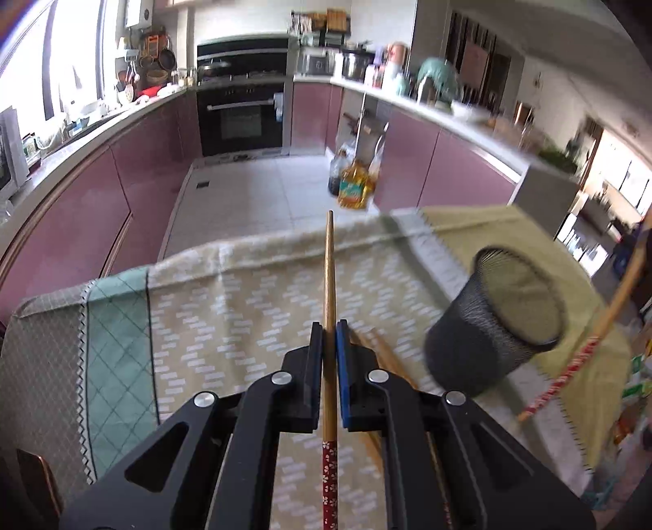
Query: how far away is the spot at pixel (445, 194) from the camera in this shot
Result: About 88.4 cm.
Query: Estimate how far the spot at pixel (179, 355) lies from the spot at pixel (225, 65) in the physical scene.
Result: About 242.2 cm.
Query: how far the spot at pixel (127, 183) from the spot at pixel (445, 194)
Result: About 128.8 cm.
